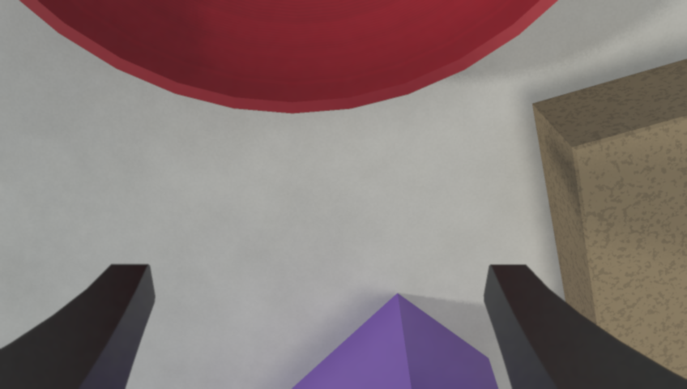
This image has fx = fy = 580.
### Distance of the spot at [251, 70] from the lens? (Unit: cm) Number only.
15.3

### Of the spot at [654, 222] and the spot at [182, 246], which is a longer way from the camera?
spot at [182, 246]

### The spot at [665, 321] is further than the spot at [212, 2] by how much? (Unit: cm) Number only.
2.8

